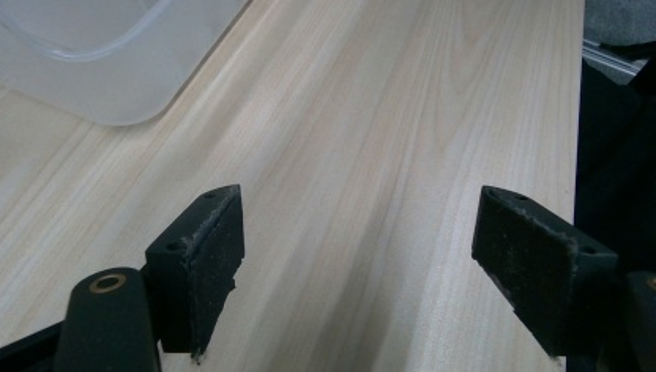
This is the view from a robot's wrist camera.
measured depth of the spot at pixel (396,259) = 0.144 metres
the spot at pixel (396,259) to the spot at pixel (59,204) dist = 0.141 metres
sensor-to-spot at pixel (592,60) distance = 1.150 metres
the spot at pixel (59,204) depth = 0.139 metres
